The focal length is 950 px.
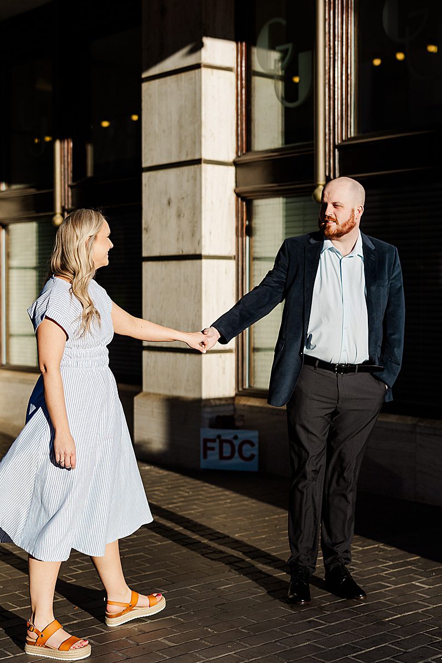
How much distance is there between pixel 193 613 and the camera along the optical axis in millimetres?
4818

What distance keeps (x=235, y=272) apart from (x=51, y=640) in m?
5.45

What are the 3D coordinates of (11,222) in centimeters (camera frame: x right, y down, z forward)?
(-277, -144, 1255)

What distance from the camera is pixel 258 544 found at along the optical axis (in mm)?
6150

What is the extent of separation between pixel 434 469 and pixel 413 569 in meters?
1.86

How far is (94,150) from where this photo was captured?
36.6 feet

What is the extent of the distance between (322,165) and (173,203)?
1709 millimetres

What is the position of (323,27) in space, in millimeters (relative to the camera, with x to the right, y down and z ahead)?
(872, -2590, 8070)

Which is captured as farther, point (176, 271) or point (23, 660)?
point (176, 271)

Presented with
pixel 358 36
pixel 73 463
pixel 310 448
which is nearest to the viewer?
pixel 73 463

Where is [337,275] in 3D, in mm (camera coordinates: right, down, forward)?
(615, -294, 4984)

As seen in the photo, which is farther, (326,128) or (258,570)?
(326,128)

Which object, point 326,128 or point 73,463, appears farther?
point 326,128

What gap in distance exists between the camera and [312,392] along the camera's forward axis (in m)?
4.96

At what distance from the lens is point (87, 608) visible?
4.91 m

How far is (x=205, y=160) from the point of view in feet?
29.3

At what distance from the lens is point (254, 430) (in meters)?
8.92

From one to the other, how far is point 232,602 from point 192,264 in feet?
14.7

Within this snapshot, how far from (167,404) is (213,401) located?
0.52 metres

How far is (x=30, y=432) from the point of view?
4.27 m

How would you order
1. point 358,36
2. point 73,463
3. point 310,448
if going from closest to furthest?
point 73,463
point 310,448
point 358,36

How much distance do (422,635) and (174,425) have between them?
16.3 feet

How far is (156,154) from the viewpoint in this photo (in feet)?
30.8
